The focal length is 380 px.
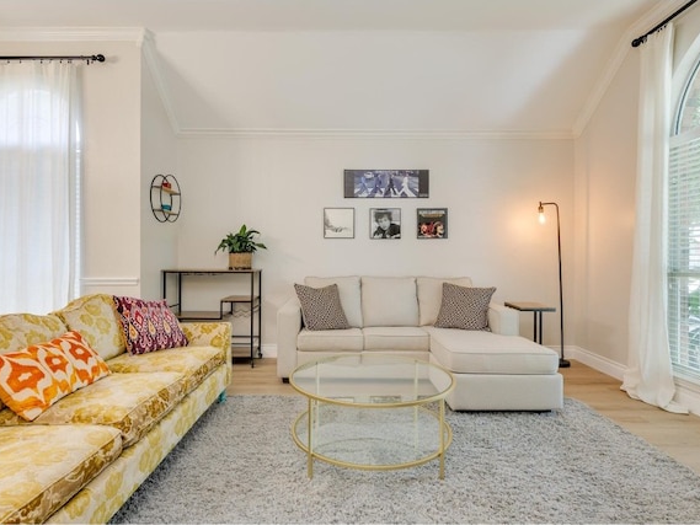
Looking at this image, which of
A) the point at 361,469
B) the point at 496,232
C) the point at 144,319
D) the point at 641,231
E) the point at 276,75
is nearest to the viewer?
the point at 361,469

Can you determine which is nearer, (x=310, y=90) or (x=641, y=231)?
(x=641, y=231)

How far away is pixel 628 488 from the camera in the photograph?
5.97ft

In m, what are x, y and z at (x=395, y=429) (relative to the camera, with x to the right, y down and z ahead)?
(0.27, 1.01, 2.29)

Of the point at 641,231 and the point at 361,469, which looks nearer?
the point at 361,469

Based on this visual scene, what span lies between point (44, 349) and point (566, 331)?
181 inches

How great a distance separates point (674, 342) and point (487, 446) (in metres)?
1.89

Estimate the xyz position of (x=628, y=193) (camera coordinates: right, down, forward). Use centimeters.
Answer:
(242, -60, 341)

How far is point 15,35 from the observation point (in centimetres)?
316

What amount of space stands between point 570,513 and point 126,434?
1881mm

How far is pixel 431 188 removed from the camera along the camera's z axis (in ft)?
13.8

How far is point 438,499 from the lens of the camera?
1687mm

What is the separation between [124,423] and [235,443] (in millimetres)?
797

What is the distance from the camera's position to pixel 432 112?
3.96 metres

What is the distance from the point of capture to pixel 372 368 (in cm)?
244

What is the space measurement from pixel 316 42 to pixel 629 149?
2.90m

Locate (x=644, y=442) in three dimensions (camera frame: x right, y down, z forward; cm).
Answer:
(171, 105, 228)

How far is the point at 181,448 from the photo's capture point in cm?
208

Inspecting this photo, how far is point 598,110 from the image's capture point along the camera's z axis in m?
3.83

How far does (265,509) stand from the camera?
1.60 meters

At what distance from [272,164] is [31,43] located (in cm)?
230

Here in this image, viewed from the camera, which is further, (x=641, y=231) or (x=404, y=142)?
(x=404, y=142)

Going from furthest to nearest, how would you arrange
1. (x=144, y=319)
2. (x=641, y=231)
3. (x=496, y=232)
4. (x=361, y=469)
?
(x=496, y=232) > (x=641, y=231) > (x=144, y=319) > (x=361, y=469)
